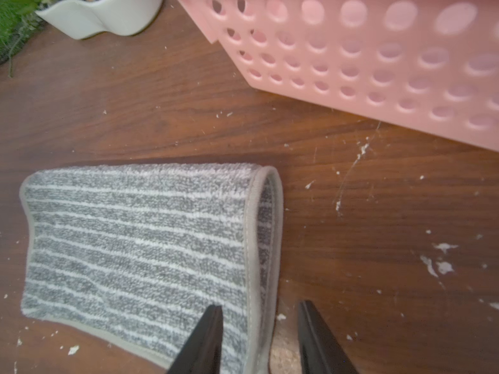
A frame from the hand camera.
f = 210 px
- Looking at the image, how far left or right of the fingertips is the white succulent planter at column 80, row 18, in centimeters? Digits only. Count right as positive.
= -17.8
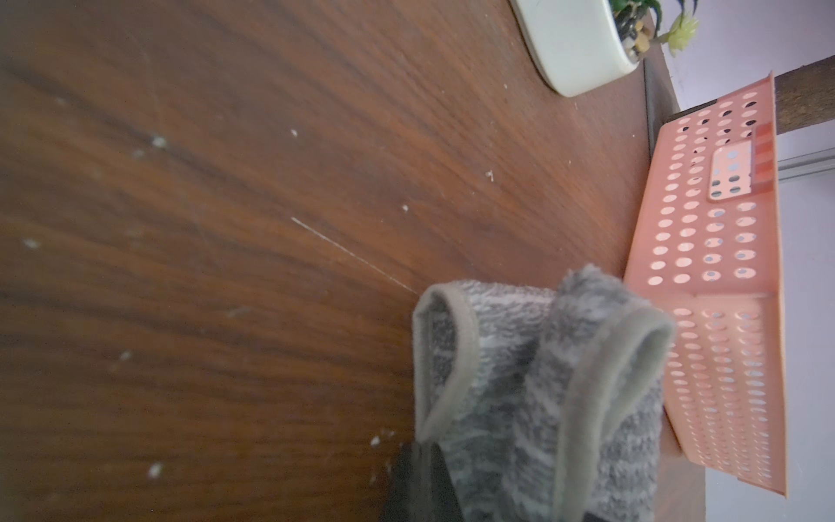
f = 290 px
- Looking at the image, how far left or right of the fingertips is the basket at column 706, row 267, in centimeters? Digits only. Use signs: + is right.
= 19.3
